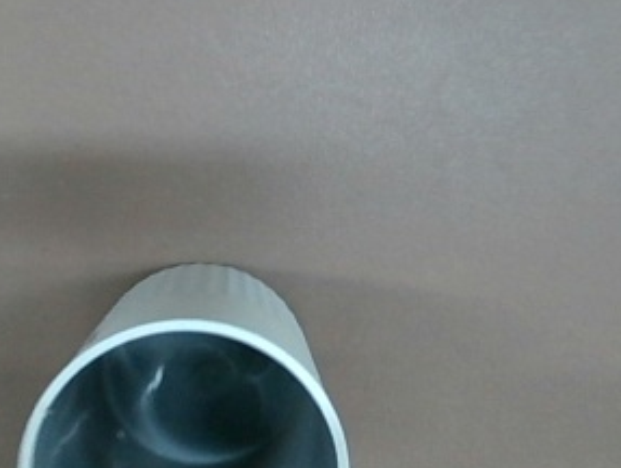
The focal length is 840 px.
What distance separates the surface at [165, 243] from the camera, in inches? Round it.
11 in
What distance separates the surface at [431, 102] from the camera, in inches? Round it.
11 in
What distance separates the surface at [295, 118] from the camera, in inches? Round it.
11 in
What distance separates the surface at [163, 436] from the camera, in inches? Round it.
11 in
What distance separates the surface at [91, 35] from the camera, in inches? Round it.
11 in
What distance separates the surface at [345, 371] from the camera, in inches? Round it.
12 in
